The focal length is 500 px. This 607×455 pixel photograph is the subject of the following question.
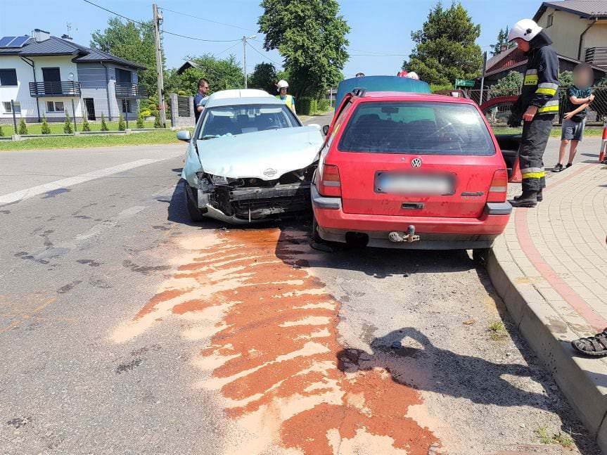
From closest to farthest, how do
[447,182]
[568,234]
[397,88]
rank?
[447,182]
[568,234]
[397,88]

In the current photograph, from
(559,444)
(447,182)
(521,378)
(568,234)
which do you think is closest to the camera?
(559,444)

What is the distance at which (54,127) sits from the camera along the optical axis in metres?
42.7

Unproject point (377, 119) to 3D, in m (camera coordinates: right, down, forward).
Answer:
(0.71, -1.04, 4.79)

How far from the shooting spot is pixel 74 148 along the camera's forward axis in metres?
20.0

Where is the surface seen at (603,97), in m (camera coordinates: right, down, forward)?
(14.64, -6.36, 24.38)

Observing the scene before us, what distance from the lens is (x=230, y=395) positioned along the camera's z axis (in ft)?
9.18

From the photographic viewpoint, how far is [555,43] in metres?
38.8

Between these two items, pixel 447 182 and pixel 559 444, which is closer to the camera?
pixel 559 444

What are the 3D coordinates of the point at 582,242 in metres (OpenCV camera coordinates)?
(2.99, 0.16, 5.33)

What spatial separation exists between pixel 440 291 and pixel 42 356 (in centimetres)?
314

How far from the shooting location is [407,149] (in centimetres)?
456

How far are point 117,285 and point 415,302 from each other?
104 inches

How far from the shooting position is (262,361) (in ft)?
10.3

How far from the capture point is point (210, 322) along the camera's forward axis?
146 inches

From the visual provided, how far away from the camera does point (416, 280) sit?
4641mm

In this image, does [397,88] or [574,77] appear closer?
[574,77]

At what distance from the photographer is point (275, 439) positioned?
2432 mm

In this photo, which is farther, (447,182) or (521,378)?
(447,182)

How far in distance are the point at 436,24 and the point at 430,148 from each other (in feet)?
180

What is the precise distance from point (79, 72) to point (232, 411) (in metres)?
56.1

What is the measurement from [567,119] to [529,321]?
7.50m

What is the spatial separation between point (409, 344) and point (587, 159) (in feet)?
35.7
